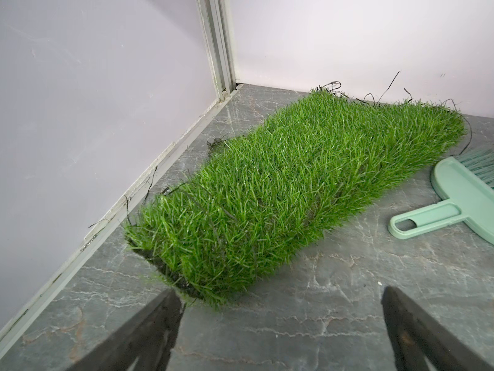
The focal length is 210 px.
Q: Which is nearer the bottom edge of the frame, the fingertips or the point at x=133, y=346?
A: the point at x=133, y=346
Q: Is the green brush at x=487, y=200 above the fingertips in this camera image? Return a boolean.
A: true
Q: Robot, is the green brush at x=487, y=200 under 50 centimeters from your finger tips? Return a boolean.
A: true
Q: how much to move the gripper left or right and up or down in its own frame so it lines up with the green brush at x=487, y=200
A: right: 22.0 centimeters, then down: 2.5 centimeters
